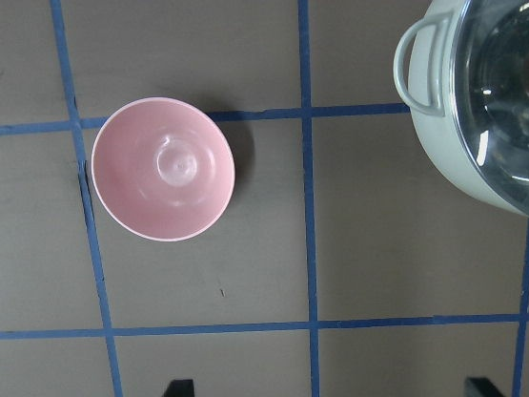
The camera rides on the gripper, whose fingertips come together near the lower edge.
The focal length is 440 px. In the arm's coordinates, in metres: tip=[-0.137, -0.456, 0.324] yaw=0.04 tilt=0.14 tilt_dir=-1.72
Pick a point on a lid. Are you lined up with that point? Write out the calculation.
Lid: at (523, 54)
Where the gripper would land: (311, 211)
Error right in the image ≈ 0.183 m
Error up in the image ≈ 0.150 m
Image right, in the arm's axes = (cos(yaw), sin(yaw)) = (cos(0.04), sin(0.04)) = (0.999, 0.040)
Image up, in the arm's axes = (-sin(yaw), cos(yaw)) = (-0.040, 0.999)
Move = error right * image right + error up * image up = 0.183 * (0.999, 0.040) + 0.150 * (-0.040, 0.999) = (0.177, 0.157) m
Target = tip + move = (-0.137, -0.456) + (0.177, 0.157) = (0.040, -0.299) m
Length of the move = sqrt(0.177^2 + 0.157^2) = 0.237 m
Lined up (within 0.02 m)? 0.237 >= 0.02, so no
